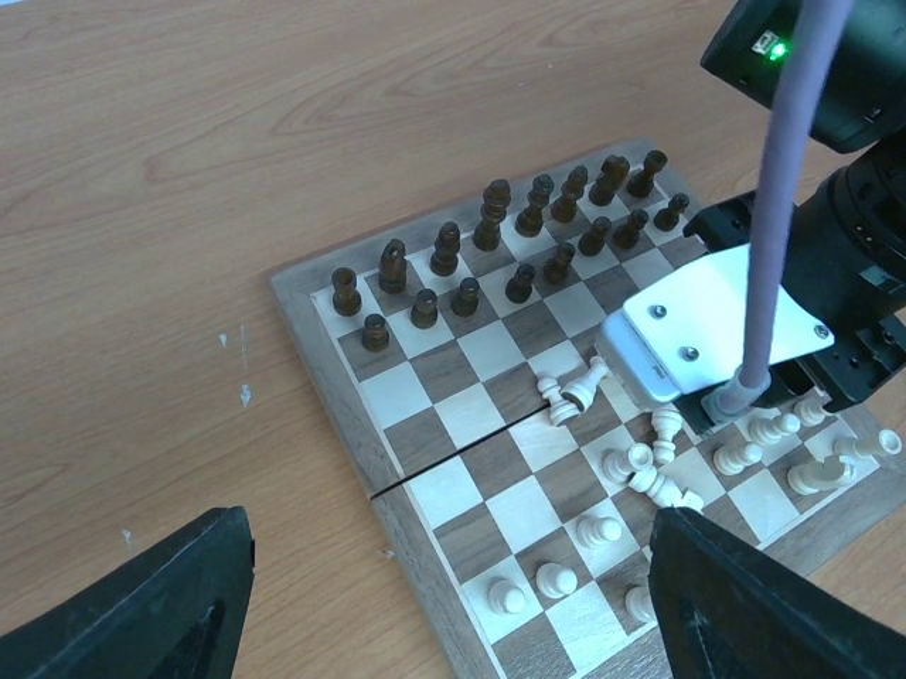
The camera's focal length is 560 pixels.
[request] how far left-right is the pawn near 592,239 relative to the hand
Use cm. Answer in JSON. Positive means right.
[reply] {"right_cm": 9}
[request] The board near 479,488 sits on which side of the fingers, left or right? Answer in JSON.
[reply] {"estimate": "right"}
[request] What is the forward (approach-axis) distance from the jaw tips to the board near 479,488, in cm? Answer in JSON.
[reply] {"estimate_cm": 16}
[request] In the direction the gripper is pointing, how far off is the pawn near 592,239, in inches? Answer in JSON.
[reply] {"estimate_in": 11}
